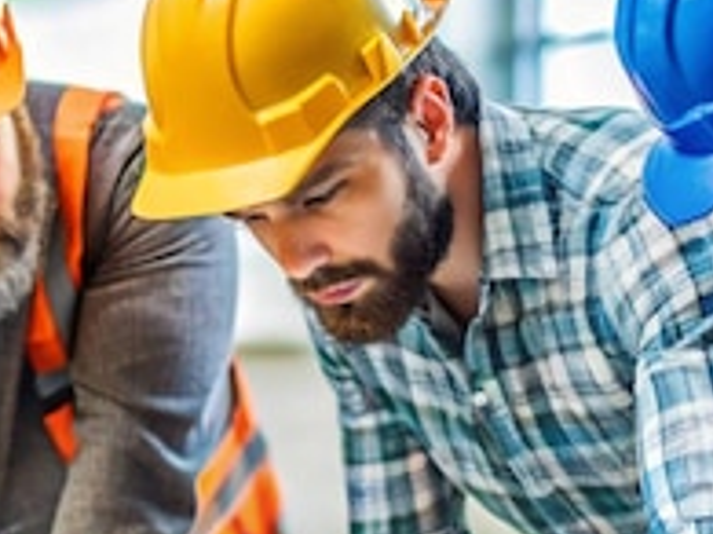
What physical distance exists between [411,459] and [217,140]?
0.42 metres

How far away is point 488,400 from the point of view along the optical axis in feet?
8.09

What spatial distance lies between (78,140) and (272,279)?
23.7ft

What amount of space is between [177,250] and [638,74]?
776mm

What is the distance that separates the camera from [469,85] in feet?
8.26

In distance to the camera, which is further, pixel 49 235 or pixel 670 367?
pixel 49 235

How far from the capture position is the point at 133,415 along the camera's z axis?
8.99ft

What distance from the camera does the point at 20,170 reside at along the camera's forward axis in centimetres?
279

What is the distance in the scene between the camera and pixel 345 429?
2620 mm

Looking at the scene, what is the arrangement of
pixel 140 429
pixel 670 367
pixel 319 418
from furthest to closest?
pixel 319 418 > pixel 140 429 > pixel 670 367

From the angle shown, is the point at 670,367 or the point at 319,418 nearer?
the point at 670,367

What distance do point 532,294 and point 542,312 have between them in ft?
0.06

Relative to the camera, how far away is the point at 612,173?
7.92 ft

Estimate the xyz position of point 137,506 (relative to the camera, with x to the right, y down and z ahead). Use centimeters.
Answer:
(-22, 24, 270)

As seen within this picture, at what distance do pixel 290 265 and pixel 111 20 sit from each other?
966 cm

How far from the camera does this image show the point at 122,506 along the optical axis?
8.84ft

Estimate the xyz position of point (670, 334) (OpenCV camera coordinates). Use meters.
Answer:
(0.27, 0.06, 2.28)

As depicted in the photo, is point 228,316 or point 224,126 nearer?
point 224,126

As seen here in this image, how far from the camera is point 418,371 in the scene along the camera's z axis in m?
2.52

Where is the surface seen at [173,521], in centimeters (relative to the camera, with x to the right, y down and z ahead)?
(-19, 26, 275)

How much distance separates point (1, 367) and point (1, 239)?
0.17m

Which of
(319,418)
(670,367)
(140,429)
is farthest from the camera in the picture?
(319,418)

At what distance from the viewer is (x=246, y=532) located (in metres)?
3.20
